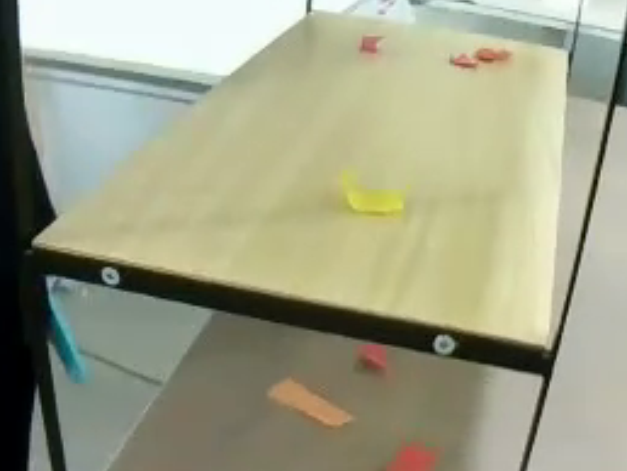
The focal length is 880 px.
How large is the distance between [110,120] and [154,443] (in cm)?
78.4

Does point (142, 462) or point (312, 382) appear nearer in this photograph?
point (142, 462)

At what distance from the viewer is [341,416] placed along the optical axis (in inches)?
19.38

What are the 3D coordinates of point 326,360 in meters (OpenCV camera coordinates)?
(0.008, 0.077, 0.539)

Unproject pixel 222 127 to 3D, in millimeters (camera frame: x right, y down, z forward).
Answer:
(-46, -54, 436)

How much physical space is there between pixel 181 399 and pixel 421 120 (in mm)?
209

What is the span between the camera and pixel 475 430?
48.7cm

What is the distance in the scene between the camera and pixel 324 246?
13.36 inches

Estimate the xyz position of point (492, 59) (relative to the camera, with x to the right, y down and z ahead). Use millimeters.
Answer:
(119, -120, 574)

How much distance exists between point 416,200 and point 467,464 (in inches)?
6.58

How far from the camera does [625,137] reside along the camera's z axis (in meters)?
0.928

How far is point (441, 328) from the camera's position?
29.6cm

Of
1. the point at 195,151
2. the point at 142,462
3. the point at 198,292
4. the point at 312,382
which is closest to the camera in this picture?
the point at 198,292

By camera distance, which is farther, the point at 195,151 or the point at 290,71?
the point at 290,71

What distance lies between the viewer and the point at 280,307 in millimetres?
310

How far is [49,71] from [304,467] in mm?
784

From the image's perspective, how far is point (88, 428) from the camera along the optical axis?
5.381 ft

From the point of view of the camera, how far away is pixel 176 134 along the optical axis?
424mm

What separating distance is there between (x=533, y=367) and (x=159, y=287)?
13.9cm

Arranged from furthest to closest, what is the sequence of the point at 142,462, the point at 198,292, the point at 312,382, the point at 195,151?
the point at 312,382 > the point at 142,462 > the point at 195,151 > the point at 198,292

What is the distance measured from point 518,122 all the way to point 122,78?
690 millimetres

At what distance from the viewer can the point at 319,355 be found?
0.545 metres
